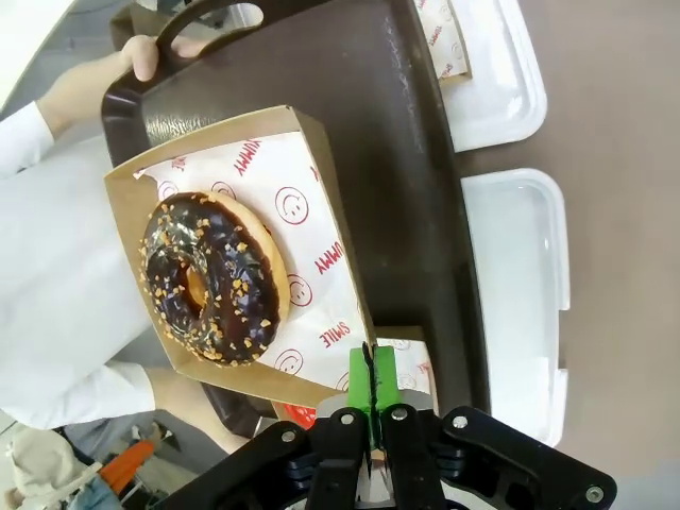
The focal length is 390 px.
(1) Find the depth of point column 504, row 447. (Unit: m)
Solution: About 0.085 m
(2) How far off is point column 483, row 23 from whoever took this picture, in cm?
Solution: About 33.6 cm
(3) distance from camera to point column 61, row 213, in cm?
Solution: About 44.3 cm
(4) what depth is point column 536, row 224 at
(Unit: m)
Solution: About 0.403 m
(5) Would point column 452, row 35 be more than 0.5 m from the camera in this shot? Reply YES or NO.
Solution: NO
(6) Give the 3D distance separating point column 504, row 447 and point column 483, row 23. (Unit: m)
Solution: About 0.406 m
